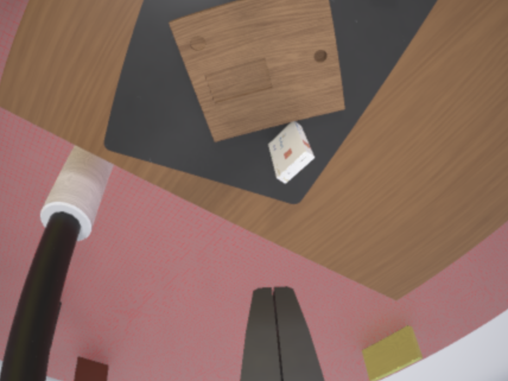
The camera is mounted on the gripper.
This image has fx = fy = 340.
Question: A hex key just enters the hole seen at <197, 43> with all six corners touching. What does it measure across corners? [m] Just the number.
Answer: 0.018

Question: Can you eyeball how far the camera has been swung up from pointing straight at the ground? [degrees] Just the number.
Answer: 41

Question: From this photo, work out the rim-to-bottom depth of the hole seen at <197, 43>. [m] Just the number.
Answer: 0.005

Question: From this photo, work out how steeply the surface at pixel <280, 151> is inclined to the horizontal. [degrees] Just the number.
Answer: 90

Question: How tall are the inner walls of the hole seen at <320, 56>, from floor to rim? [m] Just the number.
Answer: 0.010

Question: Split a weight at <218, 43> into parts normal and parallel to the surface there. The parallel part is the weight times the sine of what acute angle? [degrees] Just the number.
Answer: 0

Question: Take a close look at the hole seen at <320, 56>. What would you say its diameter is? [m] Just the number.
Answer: 0.016

